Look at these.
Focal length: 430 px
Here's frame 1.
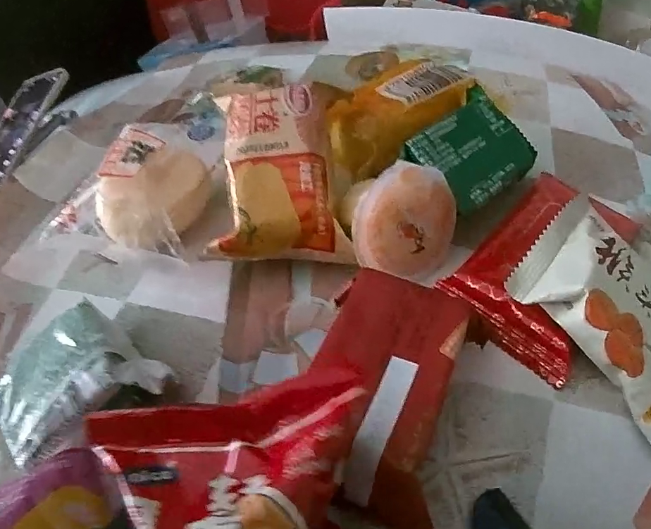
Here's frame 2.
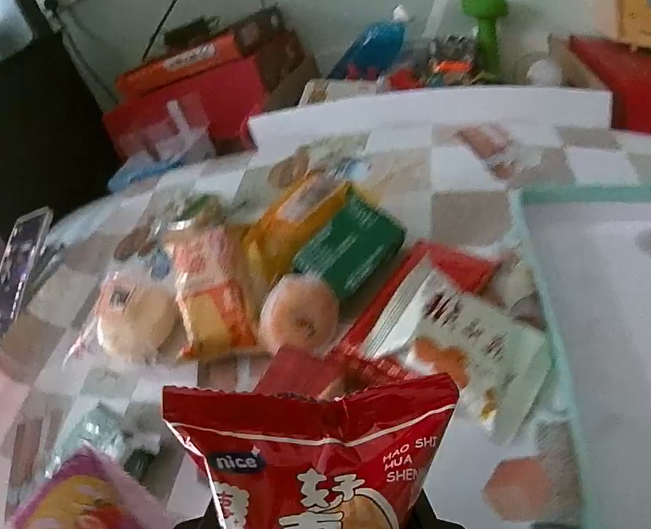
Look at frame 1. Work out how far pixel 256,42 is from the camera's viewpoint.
~515 mm

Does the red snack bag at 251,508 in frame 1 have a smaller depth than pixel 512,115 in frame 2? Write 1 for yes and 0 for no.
1

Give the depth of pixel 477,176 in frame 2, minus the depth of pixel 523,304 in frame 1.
197 mm

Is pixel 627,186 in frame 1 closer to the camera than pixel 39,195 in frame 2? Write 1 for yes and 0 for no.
1

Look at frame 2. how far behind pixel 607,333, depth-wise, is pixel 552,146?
~147 mm

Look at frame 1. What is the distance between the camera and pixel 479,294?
~153 mm

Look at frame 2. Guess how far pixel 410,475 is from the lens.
~86 mm

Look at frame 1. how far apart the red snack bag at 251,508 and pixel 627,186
~256 mm

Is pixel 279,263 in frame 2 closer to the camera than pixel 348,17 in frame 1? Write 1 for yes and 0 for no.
1

